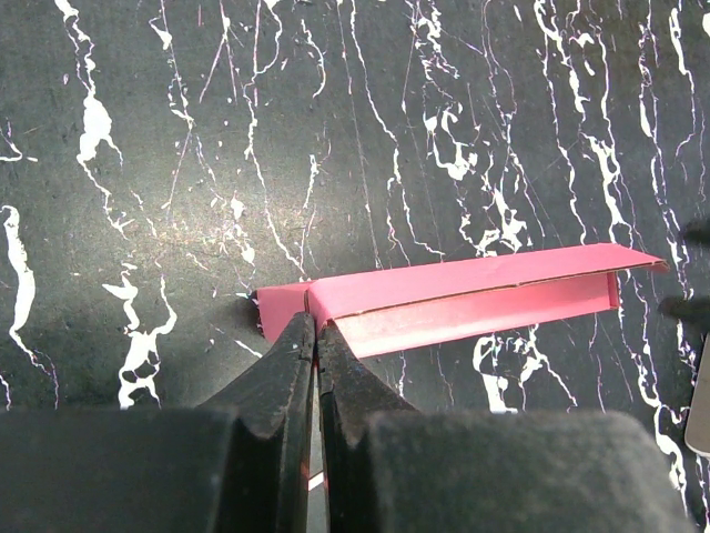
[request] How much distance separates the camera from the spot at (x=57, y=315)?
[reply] That's 7.2 inches.
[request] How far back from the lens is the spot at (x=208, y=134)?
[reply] I'd say 8.5 inches.
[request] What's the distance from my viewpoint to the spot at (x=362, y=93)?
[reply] Roughly 10.1 inches.
